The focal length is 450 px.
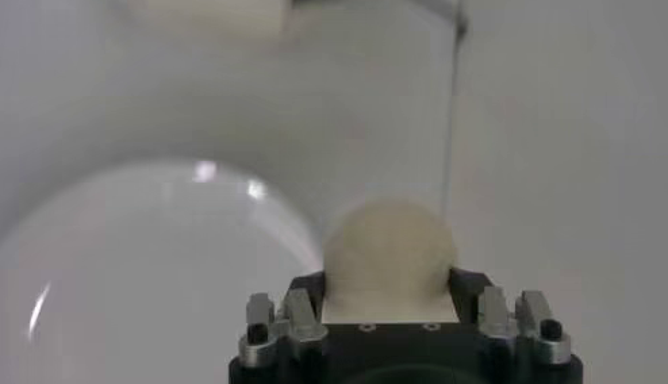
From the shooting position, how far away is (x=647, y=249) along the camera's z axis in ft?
2.400

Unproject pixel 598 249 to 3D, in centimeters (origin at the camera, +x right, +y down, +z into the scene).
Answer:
(42.2, 9.2, 68.3)

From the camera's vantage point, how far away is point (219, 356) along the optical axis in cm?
46.0

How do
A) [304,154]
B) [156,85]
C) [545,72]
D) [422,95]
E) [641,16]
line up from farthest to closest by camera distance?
[641,16] > [545,72] > [422,95] > [304,154] > [156,85]

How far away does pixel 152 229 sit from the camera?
17.01 inches

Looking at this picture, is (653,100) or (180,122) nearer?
(180,122)

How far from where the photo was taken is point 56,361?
1.329 feet

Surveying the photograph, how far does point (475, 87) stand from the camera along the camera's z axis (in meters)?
0.586

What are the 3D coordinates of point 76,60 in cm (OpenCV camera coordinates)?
(-23.2, -11.9, 41.8)

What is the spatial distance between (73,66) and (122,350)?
0.260 meters

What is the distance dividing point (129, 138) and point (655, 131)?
0.808m

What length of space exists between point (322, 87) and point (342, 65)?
0.126 ft

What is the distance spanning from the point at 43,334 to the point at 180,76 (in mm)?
258

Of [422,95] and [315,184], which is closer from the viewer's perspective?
[315,184]

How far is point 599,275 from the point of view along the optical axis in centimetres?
68.5

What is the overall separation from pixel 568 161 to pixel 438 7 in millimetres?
306

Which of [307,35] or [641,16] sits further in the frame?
[641,16]

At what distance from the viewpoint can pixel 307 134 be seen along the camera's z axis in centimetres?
51.0

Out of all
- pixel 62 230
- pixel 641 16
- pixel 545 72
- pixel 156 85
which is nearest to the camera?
pixel 62 230

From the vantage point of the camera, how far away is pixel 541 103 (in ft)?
2.080

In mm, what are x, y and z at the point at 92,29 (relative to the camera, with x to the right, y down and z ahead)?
(-221, -150, 423)

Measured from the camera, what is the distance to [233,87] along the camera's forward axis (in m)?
0.475

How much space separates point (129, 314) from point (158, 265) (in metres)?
0.049
